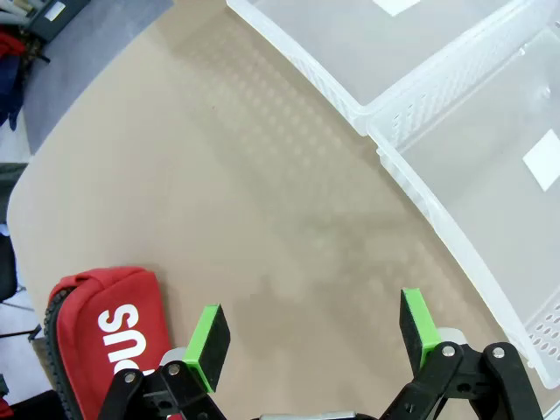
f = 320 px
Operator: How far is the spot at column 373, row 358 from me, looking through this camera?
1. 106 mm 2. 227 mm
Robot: 2. 227 mm
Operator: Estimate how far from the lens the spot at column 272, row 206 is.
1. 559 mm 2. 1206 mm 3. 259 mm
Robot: 3. 259 mm
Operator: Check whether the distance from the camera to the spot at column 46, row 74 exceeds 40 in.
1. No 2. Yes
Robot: 2. Yes
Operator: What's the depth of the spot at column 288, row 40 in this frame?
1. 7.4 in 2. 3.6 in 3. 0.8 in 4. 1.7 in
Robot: 1. 7.4 in
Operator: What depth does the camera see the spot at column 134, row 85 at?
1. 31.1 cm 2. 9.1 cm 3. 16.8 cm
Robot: 1. 31.1 cm
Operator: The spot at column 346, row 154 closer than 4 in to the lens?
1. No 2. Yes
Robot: 1. No
